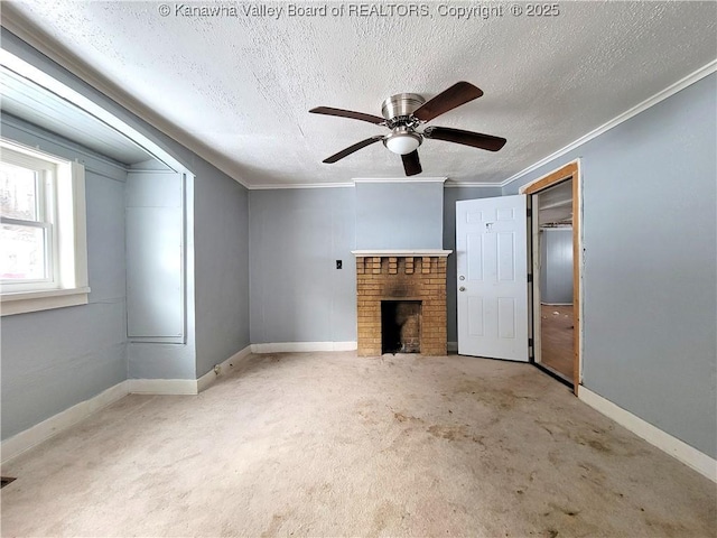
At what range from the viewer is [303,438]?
1782 mm

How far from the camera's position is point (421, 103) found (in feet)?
5.49

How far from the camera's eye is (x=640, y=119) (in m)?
1.81

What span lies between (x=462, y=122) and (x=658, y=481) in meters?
2.52

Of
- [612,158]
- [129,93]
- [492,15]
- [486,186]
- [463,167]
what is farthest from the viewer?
[486,186]

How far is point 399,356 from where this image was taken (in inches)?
131

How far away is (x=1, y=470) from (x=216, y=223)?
221 centimetres

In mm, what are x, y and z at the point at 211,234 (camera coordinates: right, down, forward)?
(-1567, -364, 2740)

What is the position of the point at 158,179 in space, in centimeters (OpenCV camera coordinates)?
(-189, -84, 243)

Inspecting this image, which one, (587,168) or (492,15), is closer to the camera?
(492,15)

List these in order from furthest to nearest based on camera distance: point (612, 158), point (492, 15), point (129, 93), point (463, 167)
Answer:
1. point (463, 167)
2. point (612, 158)
3. point (129, 93)
4. point (492, 15)

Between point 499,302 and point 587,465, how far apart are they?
1.86 meters

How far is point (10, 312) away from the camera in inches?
63.6

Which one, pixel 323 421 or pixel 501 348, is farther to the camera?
pixel 501 348

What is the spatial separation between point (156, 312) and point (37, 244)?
3.01 ft

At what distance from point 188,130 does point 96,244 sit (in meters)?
1.26

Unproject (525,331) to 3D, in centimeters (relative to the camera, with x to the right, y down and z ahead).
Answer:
(200, 74, 308)

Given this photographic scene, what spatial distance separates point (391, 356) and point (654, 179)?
2.84 m

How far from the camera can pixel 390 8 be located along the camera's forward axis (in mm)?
1104

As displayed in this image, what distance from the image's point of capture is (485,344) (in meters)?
3.27

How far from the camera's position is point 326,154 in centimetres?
258

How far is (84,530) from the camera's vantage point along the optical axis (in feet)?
3.86
